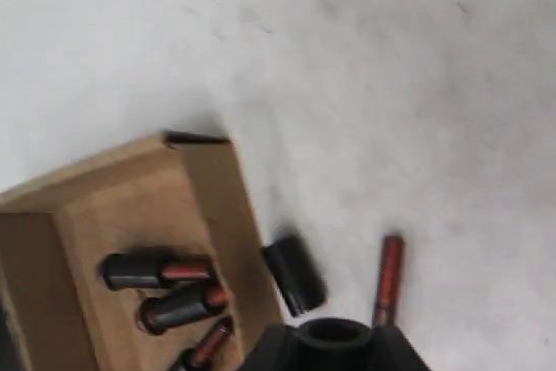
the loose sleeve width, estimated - 19 mm
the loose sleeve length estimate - 34 mm
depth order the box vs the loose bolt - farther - the box
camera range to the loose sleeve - 224 mm
